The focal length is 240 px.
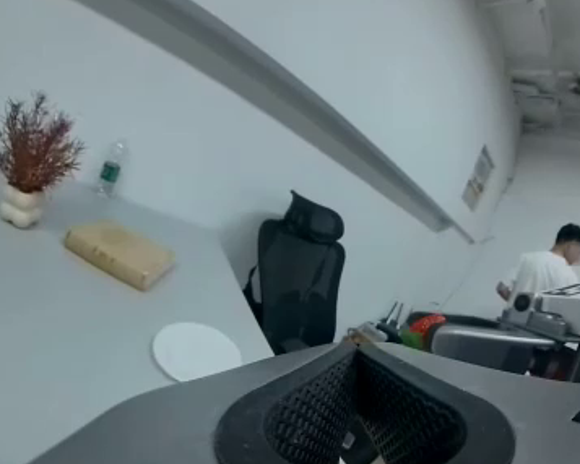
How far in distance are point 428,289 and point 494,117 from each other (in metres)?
1.81

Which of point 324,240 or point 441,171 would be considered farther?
point 441,171

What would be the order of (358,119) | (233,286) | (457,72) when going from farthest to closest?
1. (457,72)
2. (358,119)
3. (233,286)

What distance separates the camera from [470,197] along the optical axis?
176.1cm

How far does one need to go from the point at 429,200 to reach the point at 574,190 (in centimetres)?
179.4

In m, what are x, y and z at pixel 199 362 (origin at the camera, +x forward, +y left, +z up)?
(0.393, 0.160, -0.218)

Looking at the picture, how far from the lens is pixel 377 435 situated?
79 millimetres

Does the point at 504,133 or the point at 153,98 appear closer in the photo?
the point at 153,98

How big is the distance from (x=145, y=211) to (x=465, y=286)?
2.81 metres

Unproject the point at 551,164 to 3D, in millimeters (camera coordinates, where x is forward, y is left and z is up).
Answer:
(1636, -2740, 730)

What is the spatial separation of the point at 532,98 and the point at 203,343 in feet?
10.22

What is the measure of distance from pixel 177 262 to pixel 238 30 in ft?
2.59

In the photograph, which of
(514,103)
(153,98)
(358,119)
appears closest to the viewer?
(153,98)

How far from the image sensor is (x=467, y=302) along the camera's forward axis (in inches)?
83.20

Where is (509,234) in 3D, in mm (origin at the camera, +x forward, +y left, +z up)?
(1920, -2262, -45)

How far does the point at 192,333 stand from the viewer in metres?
0.45

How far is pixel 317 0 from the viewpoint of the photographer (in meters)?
0.77

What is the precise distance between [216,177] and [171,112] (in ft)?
1.03

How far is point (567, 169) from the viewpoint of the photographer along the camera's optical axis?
147.7 cm

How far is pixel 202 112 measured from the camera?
927 mm

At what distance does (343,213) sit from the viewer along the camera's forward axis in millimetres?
1403

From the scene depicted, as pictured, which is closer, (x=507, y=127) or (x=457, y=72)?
(x=457, y=72)

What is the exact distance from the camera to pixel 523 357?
0.11 meters
